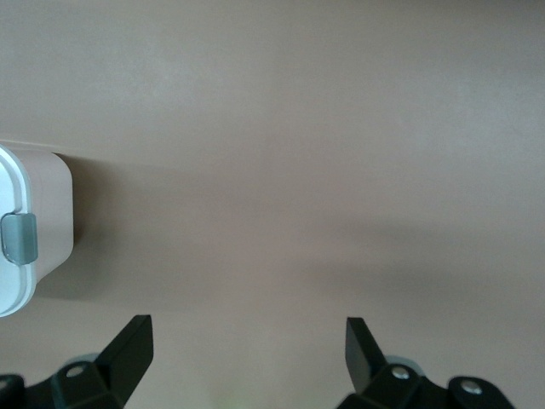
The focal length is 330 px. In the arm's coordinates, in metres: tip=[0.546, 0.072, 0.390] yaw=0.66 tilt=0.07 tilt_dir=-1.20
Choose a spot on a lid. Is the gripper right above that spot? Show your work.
Lid: pixel (18, 221)
Going straight down, the gripper lands at: (270, 199)
Error right in the image ≈ -0.311 m
Error up in the image ≈ -0.001 m
Image right, in the arm's axes = (cos(yaw), sin(yaw)) = (cos(0.66), sin(0.66)) = (0.790, 0.613)
Image up, in the arm's axes = (-sin(yaw), cos(yaw)) = (-0.613, 0.790)
Move = error right × image right + error up × image up = -0.311 × (0.790, 0.613) + (-0.001) × (-0.613, 0.790) = (-0.245, -0.191) m
Target = tip + move = (0.546, 0.072) + (-0.245, -0.191) = (0.301, -0.119) m
Length of the move = √((-0.245)² + (-0.191)²) = 0.311 m
Lined up (within 0.02 m)? 0.311 ≥ 0.02, so no
